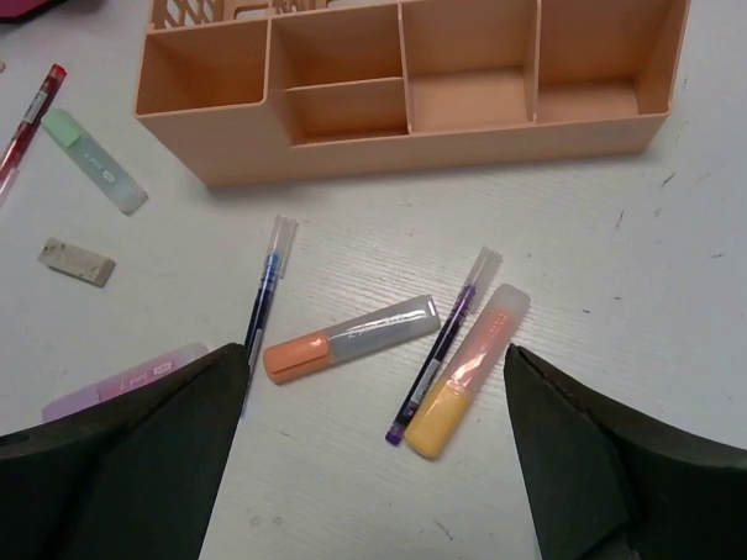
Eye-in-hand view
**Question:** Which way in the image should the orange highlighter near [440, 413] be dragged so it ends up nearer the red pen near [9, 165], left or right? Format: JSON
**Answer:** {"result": "left"}

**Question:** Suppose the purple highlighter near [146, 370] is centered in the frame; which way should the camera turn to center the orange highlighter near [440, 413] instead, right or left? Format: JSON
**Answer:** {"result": "right"}

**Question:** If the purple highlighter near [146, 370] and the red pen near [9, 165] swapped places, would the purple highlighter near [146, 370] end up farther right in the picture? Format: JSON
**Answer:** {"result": "no"}

